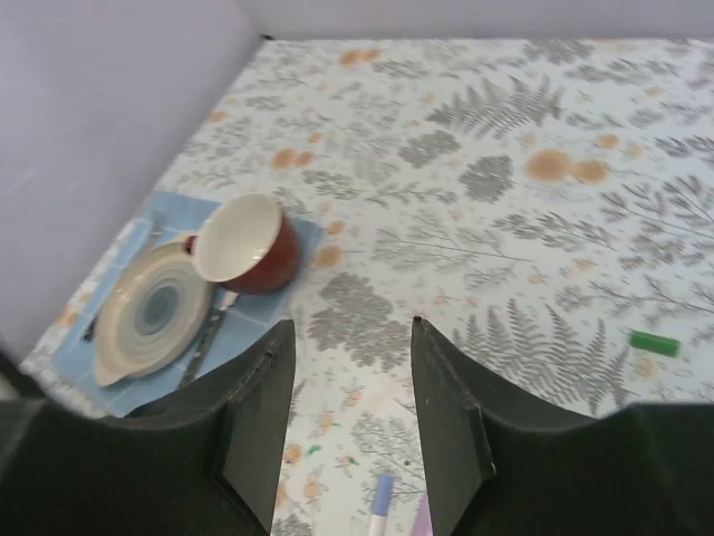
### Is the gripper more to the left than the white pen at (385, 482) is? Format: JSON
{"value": true}

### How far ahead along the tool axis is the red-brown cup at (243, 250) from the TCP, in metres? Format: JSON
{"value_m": 0.269}

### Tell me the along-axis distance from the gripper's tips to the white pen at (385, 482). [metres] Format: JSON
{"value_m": 0.018}

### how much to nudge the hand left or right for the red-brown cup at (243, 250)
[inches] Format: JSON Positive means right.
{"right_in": -5.3}

